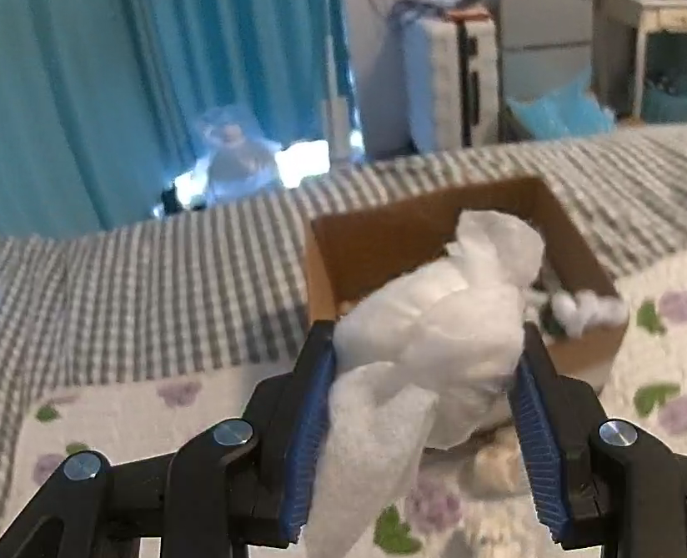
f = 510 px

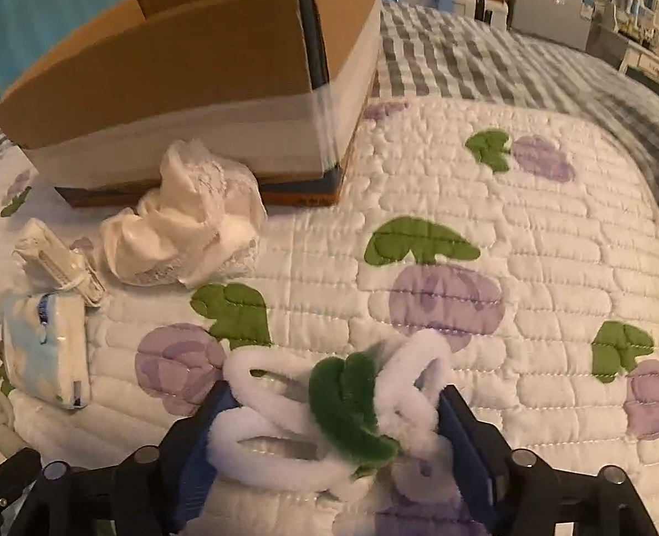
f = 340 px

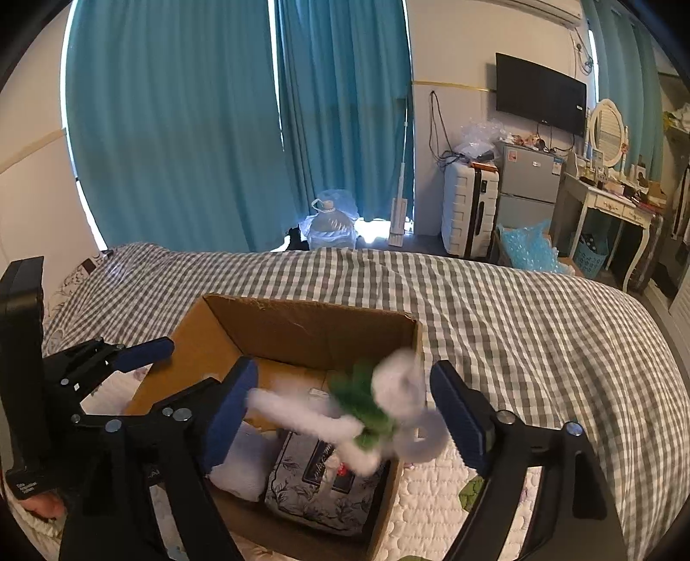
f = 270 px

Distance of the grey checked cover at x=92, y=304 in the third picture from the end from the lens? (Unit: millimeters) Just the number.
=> 563
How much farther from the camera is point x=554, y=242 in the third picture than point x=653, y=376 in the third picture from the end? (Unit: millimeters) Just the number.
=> 1119
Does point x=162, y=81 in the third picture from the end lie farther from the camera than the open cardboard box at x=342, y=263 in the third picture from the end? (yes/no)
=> Yes
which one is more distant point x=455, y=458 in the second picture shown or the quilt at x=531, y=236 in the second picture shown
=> quilt at x=531, y=236 in the second picture shown
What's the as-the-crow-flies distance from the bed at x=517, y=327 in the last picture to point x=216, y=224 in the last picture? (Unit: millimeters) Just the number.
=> 1348
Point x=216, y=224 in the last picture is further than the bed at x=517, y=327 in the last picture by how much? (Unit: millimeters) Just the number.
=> 924
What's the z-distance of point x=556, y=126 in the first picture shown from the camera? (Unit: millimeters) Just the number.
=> 1483
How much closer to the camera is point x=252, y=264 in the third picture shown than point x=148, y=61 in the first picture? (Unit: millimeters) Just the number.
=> 1483
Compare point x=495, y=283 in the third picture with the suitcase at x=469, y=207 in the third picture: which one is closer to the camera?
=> point x=495, y=283 in the third picture
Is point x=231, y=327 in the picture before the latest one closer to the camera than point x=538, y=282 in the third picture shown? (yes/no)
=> Yes
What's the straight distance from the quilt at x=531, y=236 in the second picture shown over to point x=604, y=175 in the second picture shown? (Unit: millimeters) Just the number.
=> 99
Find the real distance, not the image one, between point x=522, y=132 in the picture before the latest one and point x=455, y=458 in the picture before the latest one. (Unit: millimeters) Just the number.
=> 204
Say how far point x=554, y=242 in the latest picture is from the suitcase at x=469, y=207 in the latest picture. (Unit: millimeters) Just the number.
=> 862
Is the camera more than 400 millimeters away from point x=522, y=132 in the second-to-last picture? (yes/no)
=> No
